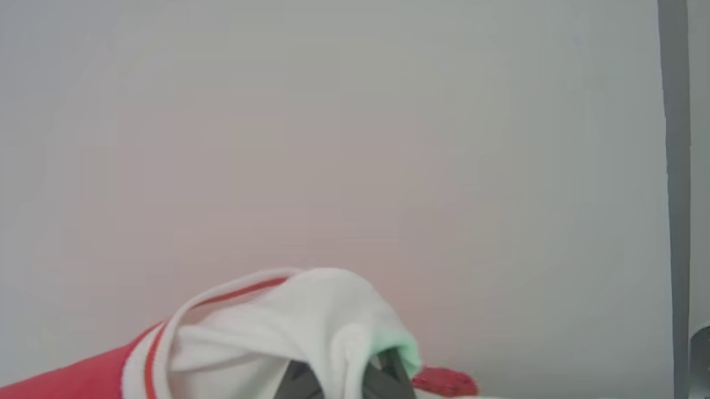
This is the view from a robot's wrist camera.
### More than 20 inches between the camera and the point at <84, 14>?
nope

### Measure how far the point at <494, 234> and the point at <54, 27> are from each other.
13.1 inches

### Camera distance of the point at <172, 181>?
12.3 inches

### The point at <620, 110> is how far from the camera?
11.7 inches

